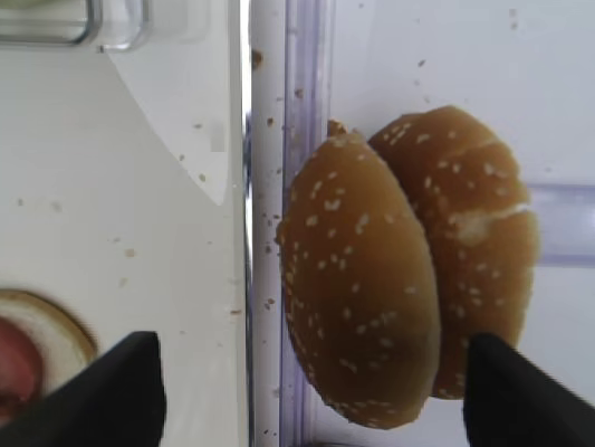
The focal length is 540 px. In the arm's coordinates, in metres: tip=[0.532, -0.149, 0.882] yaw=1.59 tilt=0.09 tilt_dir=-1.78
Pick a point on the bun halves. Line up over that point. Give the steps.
Bun halves: at (412, 264)
Going straight down, the gripper lands at: (321, 322)
Offset right in the image ≈ 0.021 m
Offset up in the image ≈ 0.019 m
Image right, in the arm's axes = (cos(yaw), sin(yaw)) = (cos(1.59), sin(1.59)) = (-0.019, 1.000)
Image up, in the arm's axes = (-sin(yaw), cos(yaw)) = (-1.000, -0.019)
Move = offset right × image right + offset up × image up = 0.021 × (-0.019, 1.000) + 0.019 × (-1.000, -0.019) = (-0.019, 0.021) m
New position = tip + move = (0.532, -0.149) + (-0.019, 0.021) = (0.513, -0.128) m
Length of the move = √((-0.019)² + 0.021²) = 0.028 m
Lined up already (within 0.02 m)? 0.028 ≥ 0.02, so no
